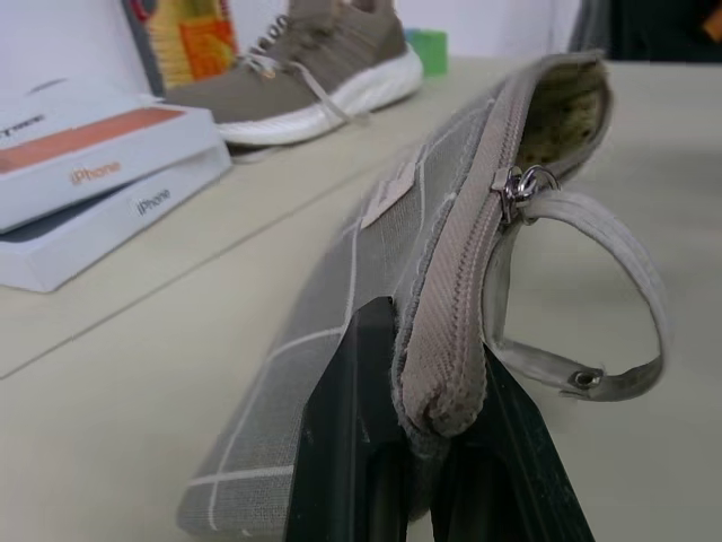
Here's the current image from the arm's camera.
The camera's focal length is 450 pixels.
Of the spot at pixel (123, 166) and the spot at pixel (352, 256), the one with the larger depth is the spot at pixel (123, 166).
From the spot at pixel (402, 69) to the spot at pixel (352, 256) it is 37.1 cm.
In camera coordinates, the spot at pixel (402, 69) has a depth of 45.0 cm.
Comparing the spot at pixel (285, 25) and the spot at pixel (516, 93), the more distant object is the spot at pixel (285, 25).
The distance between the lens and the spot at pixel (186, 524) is 11.6 cm.
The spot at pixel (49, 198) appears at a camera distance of 25.9 cm.
